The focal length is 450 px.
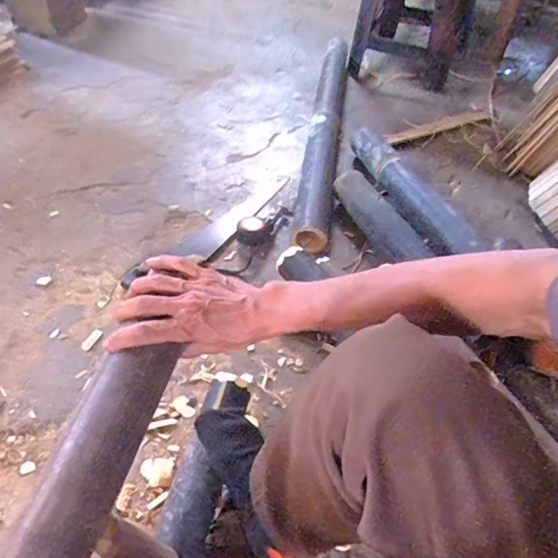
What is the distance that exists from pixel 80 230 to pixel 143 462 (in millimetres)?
606

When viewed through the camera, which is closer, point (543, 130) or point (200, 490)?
point (200, 490)

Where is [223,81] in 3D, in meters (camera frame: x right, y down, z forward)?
(-0.200, -0.706, 1.616)

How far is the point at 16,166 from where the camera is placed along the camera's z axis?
4.069ft

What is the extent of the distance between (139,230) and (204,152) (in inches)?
14.26

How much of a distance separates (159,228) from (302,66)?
37.18 inches

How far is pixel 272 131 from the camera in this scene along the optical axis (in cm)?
135.0

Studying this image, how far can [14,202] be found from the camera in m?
1.149

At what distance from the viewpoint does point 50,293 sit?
93.5 cm

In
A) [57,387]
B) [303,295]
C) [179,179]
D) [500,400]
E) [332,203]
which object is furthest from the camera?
[179,179]

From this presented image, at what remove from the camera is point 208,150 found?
131.4cm

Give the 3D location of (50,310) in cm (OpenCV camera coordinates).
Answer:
(-45.8, 6.3, 90.6)

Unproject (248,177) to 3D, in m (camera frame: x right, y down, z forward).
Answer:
(-0.083, -0.272, 1.210)

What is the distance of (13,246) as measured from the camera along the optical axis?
3.455 feet

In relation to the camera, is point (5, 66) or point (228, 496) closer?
point (228, 496)

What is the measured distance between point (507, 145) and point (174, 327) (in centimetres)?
128.9

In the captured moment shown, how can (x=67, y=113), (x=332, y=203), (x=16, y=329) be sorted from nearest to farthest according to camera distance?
(x=16, y=329)
(x=332, y=203)
(x=67, y=113)

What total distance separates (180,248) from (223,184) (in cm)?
23.2

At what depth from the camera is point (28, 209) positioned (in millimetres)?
1129

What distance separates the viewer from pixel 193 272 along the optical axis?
473 millimetres

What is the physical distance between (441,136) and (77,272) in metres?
1.023

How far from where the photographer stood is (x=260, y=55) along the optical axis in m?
1.771

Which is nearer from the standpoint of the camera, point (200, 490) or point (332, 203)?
point (200, 490)
